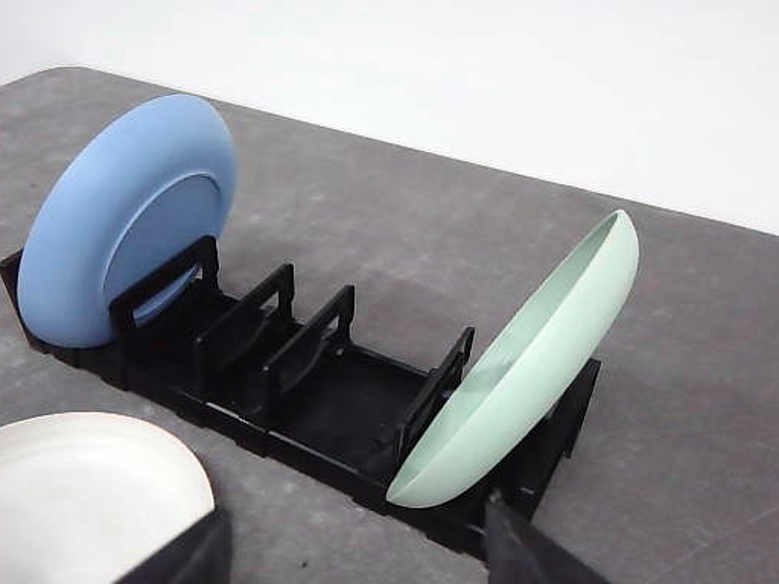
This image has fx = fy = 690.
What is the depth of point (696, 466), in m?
0.457
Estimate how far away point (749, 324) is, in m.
0.566
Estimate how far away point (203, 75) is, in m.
0.894
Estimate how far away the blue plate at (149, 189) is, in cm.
44.4
